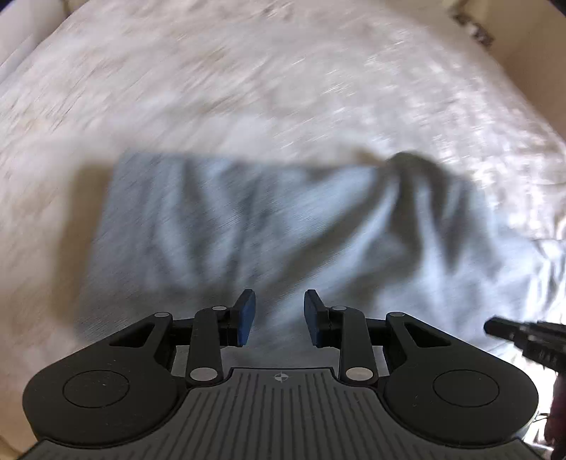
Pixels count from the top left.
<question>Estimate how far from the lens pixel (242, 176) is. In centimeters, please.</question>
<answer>About 21.0 cm</answer>
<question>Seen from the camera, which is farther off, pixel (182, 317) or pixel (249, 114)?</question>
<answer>Pixel (249, 114)</answer>
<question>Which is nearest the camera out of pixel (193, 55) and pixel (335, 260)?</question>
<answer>Pixel (335, 260)</answer>
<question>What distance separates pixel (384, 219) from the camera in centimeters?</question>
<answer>About 23.1 cm</answer>
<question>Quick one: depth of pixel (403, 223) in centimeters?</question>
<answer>About 23.3 cm</answer>
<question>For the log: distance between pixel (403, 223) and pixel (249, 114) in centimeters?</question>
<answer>About 19.6 cm</answer>
